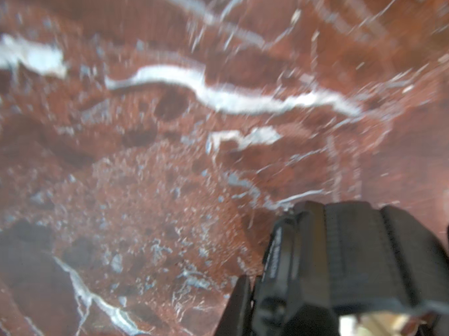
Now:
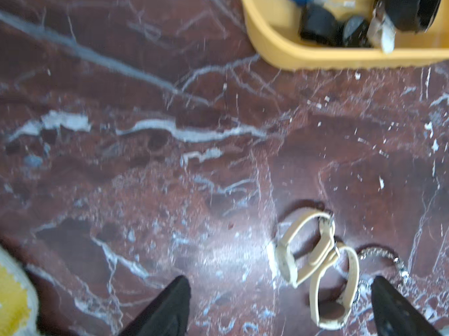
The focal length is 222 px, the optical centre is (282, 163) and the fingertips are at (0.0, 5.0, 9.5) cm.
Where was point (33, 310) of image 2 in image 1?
out of view
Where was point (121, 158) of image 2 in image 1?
[110, 129]
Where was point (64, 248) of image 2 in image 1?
[12, 269]
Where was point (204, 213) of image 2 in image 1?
[238, 240]
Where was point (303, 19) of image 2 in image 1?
out of view
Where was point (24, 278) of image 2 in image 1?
out of view
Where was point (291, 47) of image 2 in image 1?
out of view
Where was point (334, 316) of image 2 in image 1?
out of view
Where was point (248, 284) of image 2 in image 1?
out of view
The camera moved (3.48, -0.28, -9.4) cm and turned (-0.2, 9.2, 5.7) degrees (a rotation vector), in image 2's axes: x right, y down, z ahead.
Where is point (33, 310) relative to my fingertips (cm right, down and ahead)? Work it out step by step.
Match in image 1: out of view, so can't triangulate
Depth by eye ~ 16.9 cm
Right of the camera ~ -19.0 cm
Down from the camera ~ 10.5 cm
From the fingertips = (right, down, depth) - fingertips = (-19.0, 10.5, 16.9) - (0.0, 5.0, 9.5) = (-19.0, 5.5, 7.4) cm
Between the fingers? no
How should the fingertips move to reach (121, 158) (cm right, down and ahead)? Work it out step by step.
Match in image 1: (110, 129)
Lens distortion: small
Corrected for the turn = (110, 129) rotated by (0.2, -9.2, -5.7) degrees = (41, 145)
Shift in x = 41 - 121 = -80 px
Pixels from centre = 41 - 282 = -241 px
Depth = (focal length * move right - pixels from centre * move ahead) / shift = (222 * 3.48 - (-241) * (-9.4)) / (-80) = (772.56 - 2265.4) / (-80) = -1492.84 / (-80) = 18.7 cm
Right of the camera = (x - centre x) * depth / focal length = (121 - 282) * 18.7 / 222 = -13.6 cm
Down from the camera = (y - centre y) * depth / focal length = (158 - 163) * 18.7 / 222 = -0.4 cm
From the fingertips = (right, down, depth) - fingertips = (-13.6, -0.4, 18.7) - (0.0, 5.0, 9.5) = (-13.6, -5.4, 9.2) cm
Between the fingers? no
